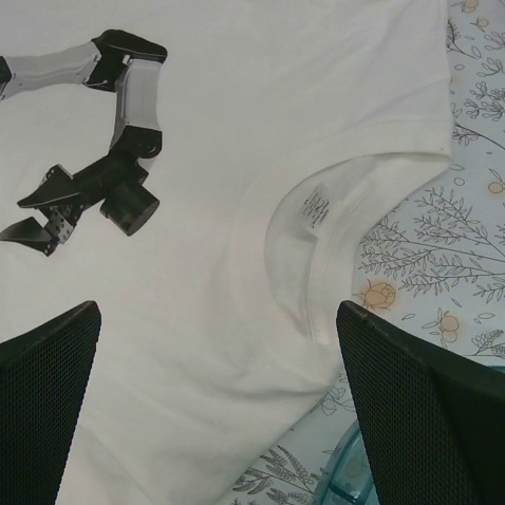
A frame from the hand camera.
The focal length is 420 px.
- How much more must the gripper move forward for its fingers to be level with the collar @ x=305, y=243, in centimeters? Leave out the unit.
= 11.3
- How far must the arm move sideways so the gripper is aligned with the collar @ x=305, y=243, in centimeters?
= 6.0 to the right
